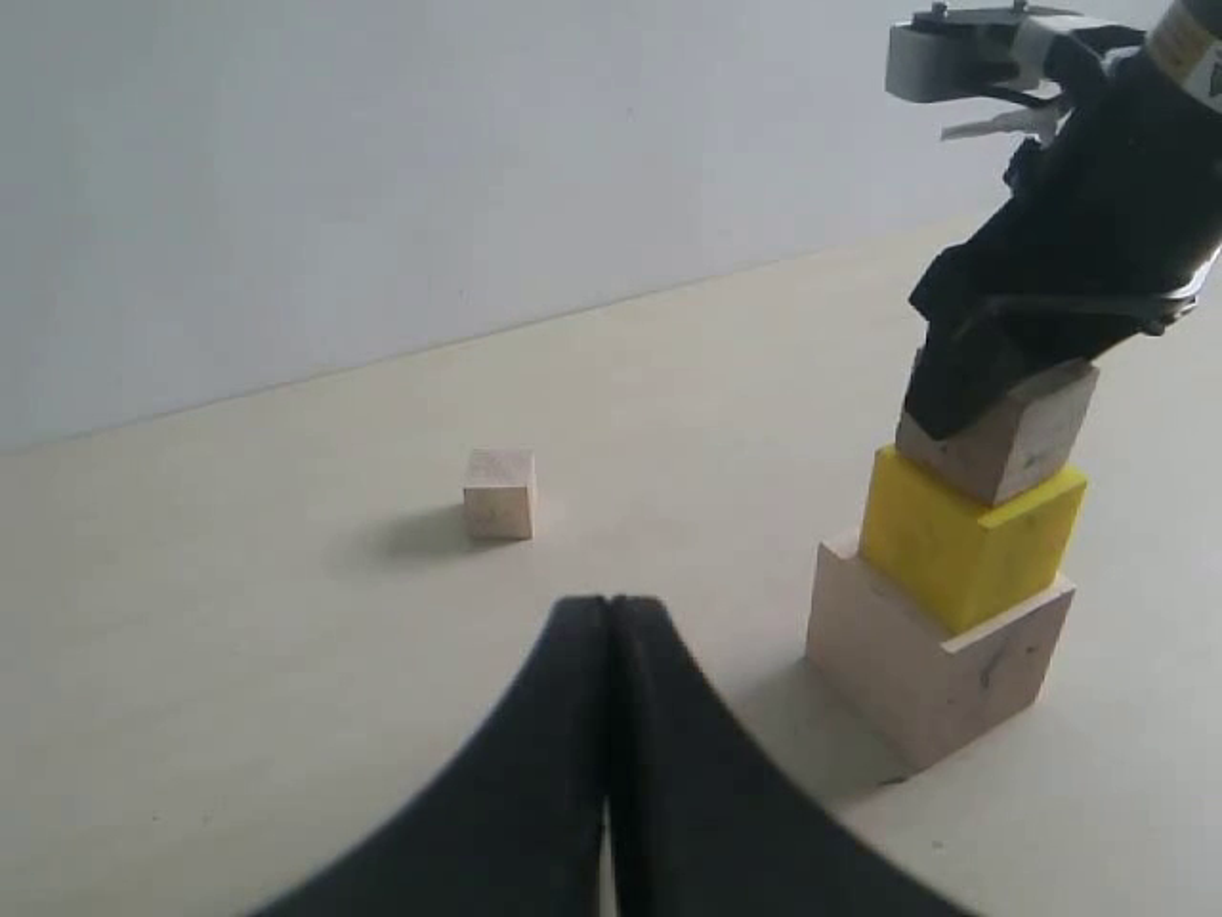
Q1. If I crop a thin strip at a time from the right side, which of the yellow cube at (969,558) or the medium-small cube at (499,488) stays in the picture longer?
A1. the medium-small cube

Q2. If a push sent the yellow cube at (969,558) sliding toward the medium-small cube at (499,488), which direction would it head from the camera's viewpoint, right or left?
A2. left

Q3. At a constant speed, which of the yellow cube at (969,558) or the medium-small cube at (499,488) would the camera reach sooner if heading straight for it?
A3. the yellow cube

